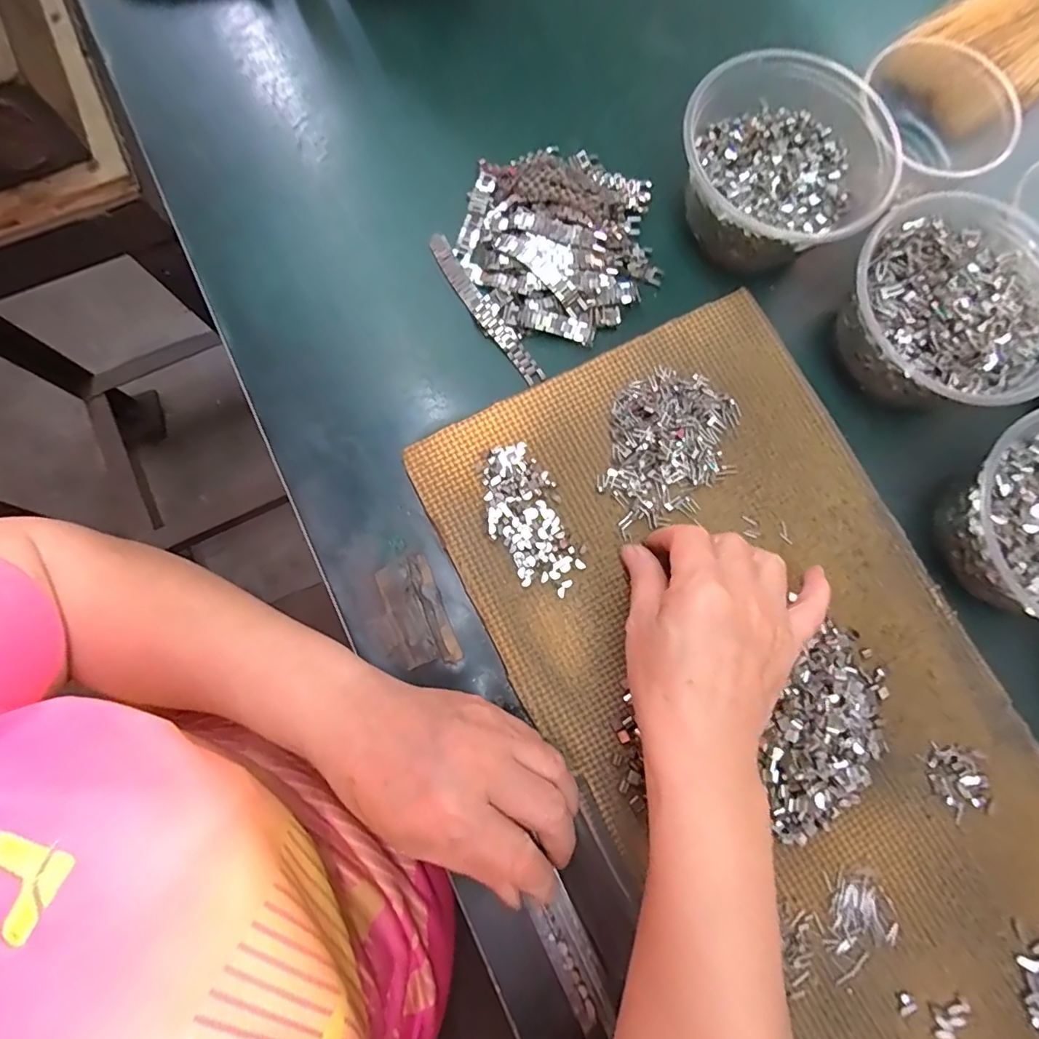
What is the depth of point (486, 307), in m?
0.349
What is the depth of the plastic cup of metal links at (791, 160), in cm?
34.9
